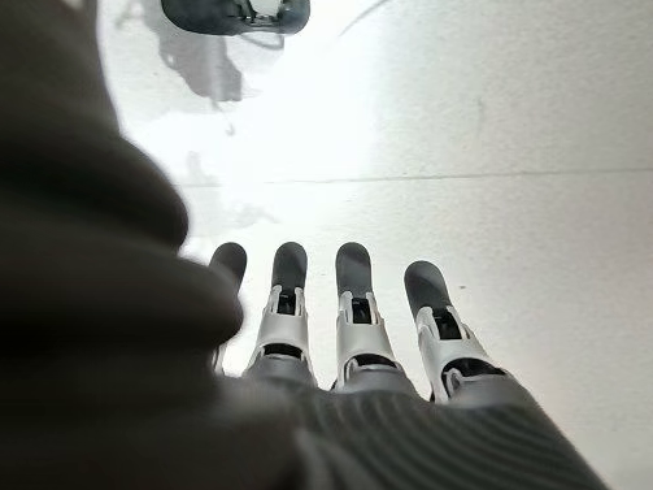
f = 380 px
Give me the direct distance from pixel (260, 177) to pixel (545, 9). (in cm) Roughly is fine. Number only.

44

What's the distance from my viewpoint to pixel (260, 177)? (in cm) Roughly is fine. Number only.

57

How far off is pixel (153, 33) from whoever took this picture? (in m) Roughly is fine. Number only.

0.49

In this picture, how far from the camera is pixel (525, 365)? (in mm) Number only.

735

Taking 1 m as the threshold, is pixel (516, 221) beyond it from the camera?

no

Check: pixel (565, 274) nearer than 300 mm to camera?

no

